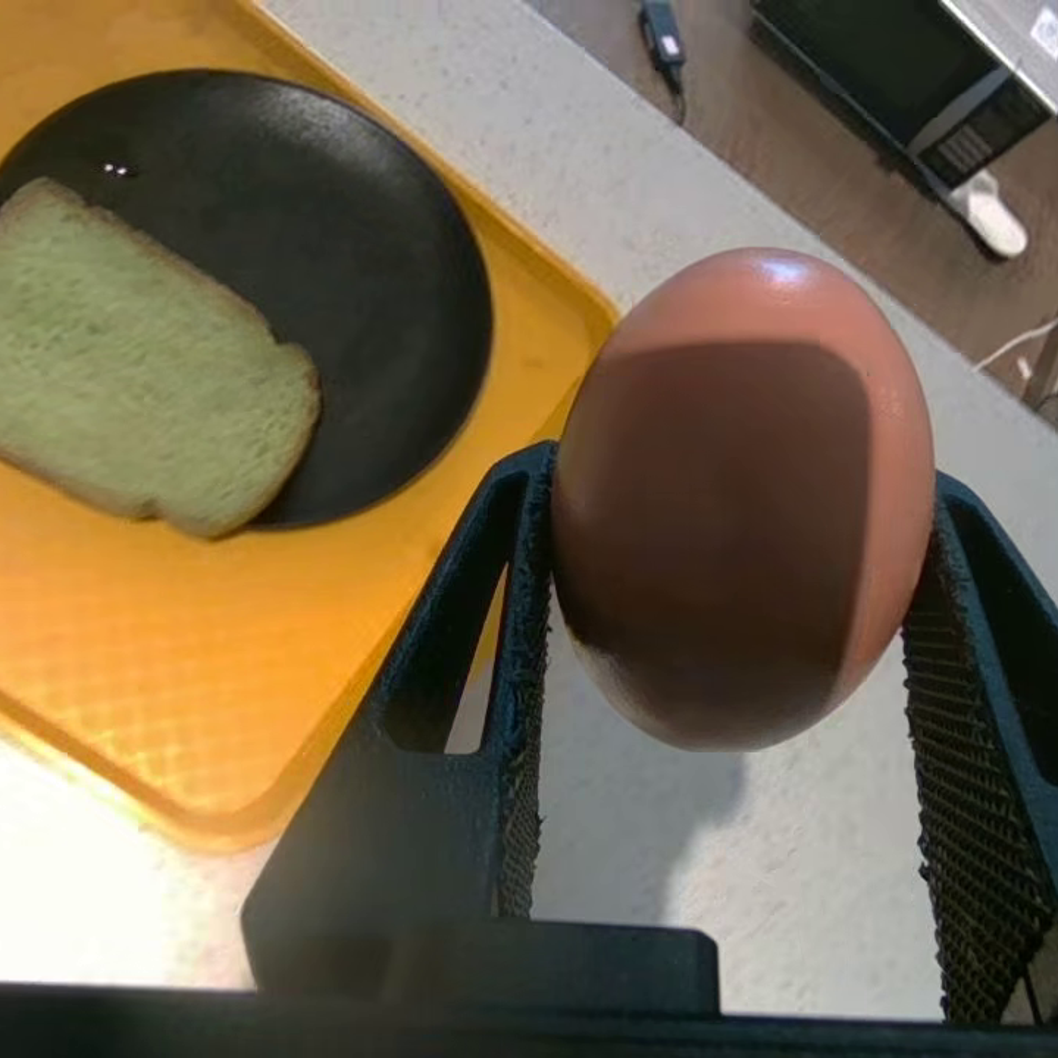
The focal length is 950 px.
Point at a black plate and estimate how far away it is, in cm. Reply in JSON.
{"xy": [229, 159], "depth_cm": 39.5}
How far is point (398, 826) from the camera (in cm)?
7.3
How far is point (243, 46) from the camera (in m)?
0.420
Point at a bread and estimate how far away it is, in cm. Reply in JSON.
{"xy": [80, 354], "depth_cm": 34.2}
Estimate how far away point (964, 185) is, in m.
1.708
